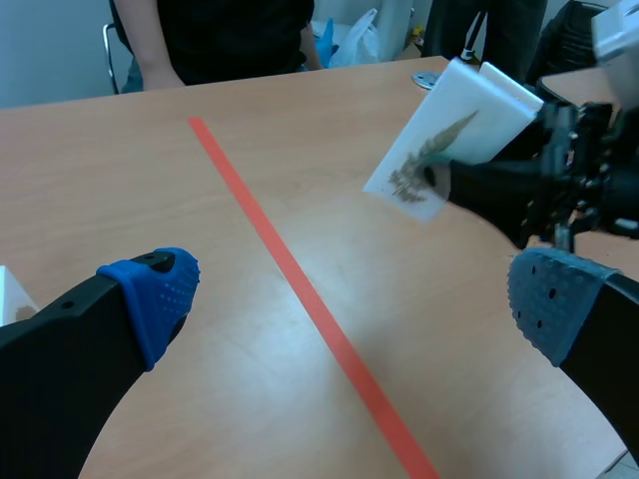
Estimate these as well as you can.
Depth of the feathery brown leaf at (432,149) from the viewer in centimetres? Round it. It's 25 centimeters away.
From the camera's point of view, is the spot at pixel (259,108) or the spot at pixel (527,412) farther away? It's the spot at pixel (259,108).
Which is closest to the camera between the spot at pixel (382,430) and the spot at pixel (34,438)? The spot at pixel (34,438) is nearer.
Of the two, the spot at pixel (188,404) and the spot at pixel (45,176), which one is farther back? Looks like the spot at pixel (45,176).
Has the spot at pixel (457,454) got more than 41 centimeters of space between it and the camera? Nope.
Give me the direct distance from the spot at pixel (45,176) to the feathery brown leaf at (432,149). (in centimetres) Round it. Best guess: 43 centimeters.
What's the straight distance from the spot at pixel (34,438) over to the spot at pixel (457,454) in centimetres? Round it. It comes to 31 centimeters.
